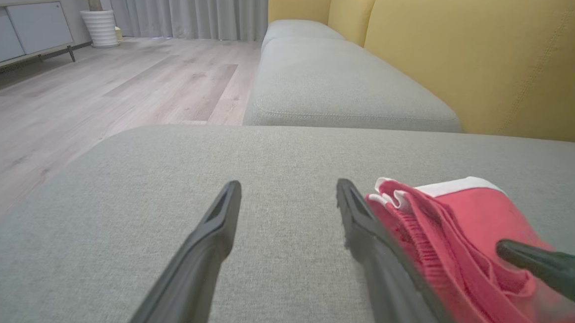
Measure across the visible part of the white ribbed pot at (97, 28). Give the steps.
Actual size ≈ 27.9 cm
Opposite edges: (88, 30), (115, 25)
Apparent size = √((115 − 88)² + (30 − 25)²) = 27 px
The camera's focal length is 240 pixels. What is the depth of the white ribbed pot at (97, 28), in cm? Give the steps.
Depth = focal length × actual size / apparent size = 240 × 27.9 / 27 = 248.0 cm
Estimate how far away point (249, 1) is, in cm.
315.4
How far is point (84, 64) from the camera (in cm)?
206.3
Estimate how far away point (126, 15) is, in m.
3.180
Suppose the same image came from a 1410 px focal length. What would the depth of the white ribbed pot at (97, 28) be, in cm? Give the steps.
Depth = focal length × actual size / apparent size = 1410 × 27.9 / 27 = 1457.0 cm
